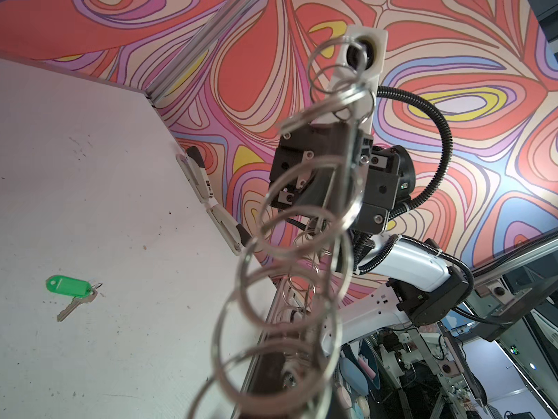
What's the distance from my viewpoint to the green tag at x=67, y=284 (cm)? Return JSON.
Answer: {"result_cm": 33.2}
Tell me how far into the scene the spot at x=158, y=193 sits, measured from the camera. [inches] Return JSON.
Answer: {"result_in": 22.0}
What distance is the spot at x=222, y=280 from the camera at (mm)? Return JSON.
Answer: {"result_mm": 587}
